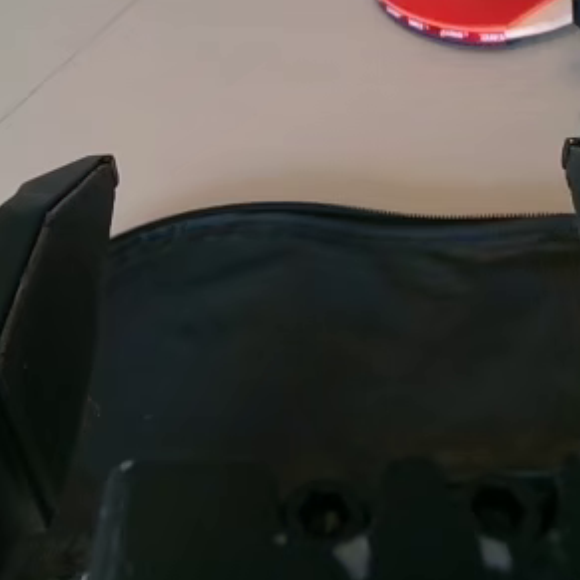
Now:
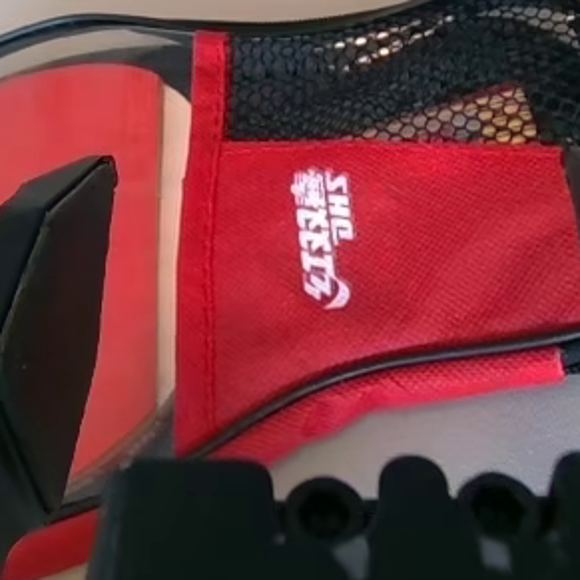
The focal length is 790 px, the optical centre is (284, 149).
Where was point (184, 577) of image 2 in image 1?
on the gripper
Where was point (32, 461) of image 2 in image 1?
on the gripper
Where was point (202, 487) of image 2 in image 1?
on the gripper
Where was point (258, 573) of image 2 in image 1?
on the gripper
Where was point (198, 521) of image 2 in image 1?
on the gripper
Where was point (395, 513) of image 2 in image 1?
on the gripper
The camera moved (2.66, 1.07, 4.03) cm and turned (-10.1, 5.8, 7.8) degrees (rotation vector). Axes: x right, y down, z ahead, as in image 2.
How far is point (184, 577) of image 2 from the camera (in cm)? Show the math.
Same point in image 1: it moves with the camera, so can't triangulate
Estimated depth ≈ 5.4 cm
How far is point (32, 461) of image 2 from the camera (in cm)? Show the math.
Same point in image 1: it moves with the camera, so can't triangulate
Estimated depth ≈ 8.3 cm
